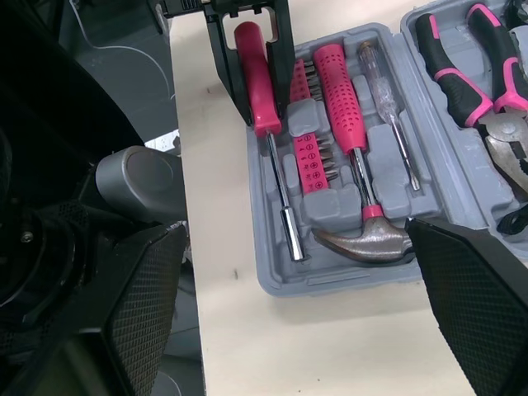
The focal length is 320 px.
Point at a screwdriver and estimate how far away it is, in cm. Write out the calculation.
Position in the image: (248, 36)
Edge pixels: (245, 22), (296, 261)
Size in pixels = √((296 − 245)² + (261 − 22)²) = 244 px
Actual size ≈ 16.1 cm
Distance = focal length × actual size ÷ size in pixels = 320 × 16.1 ÷ 244 = 21.1 cm
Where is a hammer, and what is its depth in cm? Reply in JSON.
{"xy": [384, 243], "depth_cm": 18.2}
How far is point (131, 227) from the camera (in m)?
0.320
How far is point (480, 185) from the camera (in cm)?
17.6
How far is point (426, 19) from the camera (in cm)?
23.0
